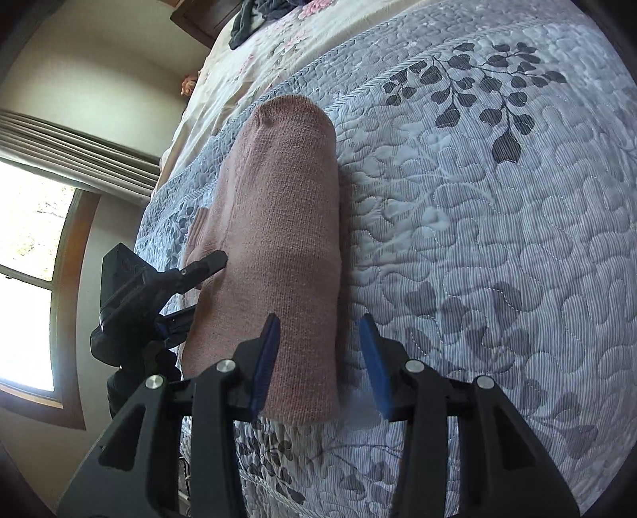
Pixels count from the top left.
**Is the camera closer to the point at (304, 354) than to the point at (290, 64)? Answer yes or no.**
yes

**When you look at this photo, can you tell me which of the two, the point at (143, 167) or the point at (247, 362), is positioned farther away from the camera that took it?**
the point at (143, 167)

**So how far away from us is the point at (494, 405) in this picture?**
5.3 centimeters

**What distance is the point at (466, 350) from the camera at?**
11.7 centimeters

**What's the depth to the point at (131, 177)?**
106.6 centimeters

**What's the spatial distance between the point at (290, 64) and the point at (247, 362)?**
51.3 centimeters

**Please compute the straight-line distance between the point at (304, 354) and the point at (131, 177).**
153.4 centimeters

